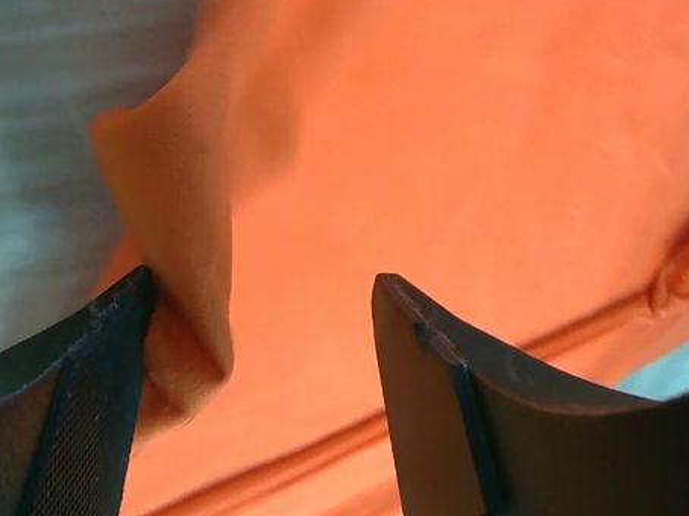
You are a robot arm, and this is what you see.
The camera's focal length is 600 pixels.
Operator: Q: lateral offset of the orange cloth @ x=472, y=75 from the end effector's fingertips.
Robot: right: 6.9 centimetres
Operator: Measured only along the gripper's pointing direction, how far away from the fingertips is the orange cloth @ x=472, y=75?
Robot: 8.0 centimetres
